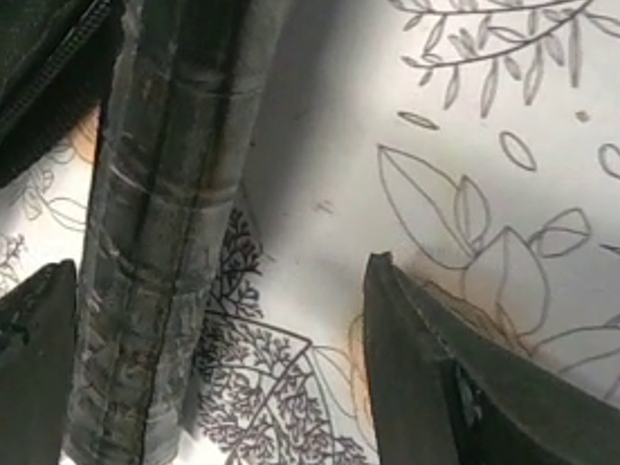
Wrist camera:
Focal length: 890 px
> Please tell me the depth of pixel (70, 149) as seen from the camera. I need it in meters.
about 0.222 meters
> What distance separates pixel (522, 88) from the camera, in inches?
about 5.5 inches
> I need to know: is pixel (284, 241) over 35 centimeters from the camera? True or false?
false
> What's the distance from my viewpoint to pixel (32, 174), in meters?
about 0.236 meters
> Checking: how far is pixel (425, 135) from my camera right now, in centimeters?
about 15.3 centimeters
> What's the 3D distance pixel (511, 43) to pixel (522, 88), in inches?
about 0.3 inches
